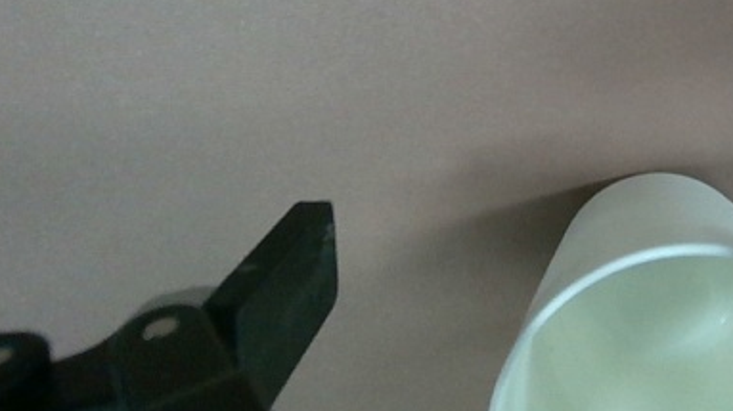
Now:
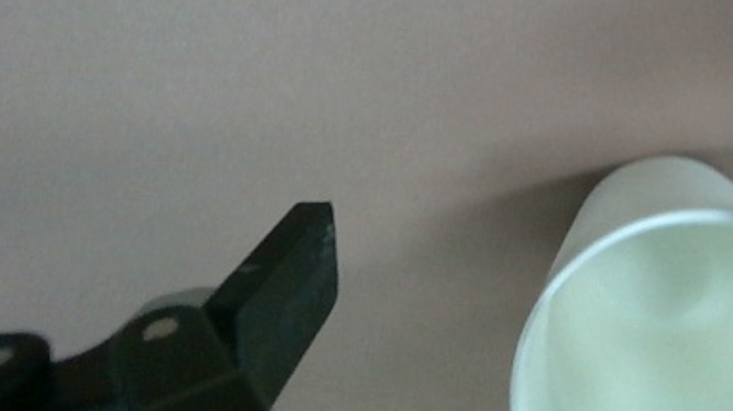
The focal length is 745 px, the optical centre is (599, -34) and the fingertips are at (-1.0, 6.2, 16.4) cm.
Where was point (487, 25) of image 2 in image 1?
[466, 31]
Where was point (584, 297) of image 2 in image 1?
[570, 333]
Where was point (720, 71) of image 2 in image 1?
[717, 80]
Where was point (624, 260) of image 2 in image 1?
[614, 294]
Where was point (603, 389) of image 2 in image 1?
out of view
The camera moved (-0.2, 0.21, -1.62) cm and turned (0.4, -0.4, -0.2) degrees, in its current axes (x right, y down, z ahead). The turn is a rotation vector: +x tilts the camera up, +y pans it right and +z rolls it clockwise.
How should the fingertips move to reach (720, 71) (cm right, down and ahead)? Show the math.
In image 1: (717, 80)
Lens distortion: small
With the camera's turn undone = (717, 80) rotated by (-0.4, 0.4, 0.2) degrees = (722, 86)
Disparity in y = 86 − 71 = 15 px
Pixels from centre = 86 − (-34) = 120 px
Depth = (focal length × move down − pixels from centre × move ahead) / disparity = (745 × 0.21 − 120 × (-1.62)) / 15 = (156.45 − (-194.4)) / 15 = 350.85 / 15 = 23.4 cm
Right of the camera = (x − centre x) × depth / focal length = (720 − 599) × 23.4 / 745 = 3.8 cm
Down from the camera = (y − centre y) × depth / focal length = (71 − (-34)) × 23.4 / 745 = 3.3 cm
Offset = (right, down, depth) − fingertips = (3.8, 3.3, 23.4) − (-1.0, 6.2, 16.4) = (4.8, -2.9, 7.0) cm
If I closed now, would that point be between the fingertips? no
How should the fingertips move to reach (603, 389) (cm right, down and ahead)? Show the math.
In image 1: out of view, so can't triangulate
Depth ≈ 20.2 cm
Right of the camera = (x − centre x) × depth / focal length = (603 − 599) × 20.2 / 745 = 0.1 cm
Down from the camera = (y − centre y) × depth / focal length = (389 − (-34)) × 20.2 / 745 = 11.5 cm
Offset = (right, down, depth) − fingertips = (0.1, 11.5, 20.2) − (-1.0, 6.2, 16.4) = (1.1, 5.3, 3.8) cm
If I closed now, would that point be between the fingertips? no
